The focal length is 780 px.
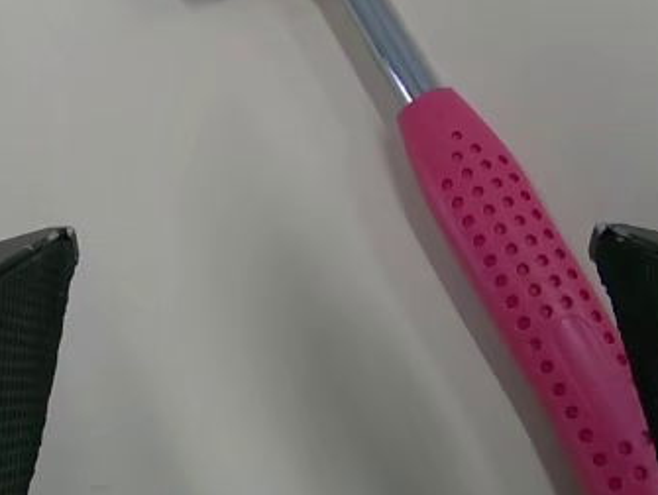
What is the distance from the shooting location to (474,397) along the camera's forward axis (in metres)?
0.17

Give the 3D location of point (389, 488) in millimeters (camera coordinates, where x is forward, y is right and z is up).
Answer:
(164, 12, -50)

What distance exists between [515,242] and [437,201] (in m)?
0.02

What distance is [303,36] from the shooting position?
0.20m

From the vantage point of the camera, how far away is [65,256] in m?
0.09

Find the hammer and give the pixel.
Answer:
(495, 248)

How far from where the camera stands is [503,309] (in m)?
0.16

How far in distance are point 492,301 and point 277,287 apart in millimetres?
50

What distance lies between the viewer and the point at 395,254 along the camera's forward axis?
0.596 ft

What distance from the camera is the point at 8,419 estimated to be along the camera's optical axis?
0.08 metres

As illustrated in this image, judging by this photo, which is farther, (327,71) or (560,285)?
(327,71)

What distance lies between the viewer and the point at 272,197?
191mm

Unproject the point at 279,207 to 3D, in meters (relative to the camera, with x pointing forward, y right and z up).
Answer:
(0.190, -0.013, 0.010)

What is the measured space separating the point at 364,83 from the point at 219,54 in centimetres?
4.2

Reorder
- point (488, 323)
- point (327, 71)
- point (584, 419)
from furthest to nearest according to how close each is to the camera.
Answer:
point (327, 71)
point (488, 323)
point (584, 419)

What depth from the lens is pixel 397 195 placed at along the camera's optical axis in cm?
18.6

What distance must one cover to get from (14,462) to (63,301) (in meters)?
0.02

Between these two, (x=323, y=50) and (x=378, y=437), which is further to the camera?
(x=323, y=50)
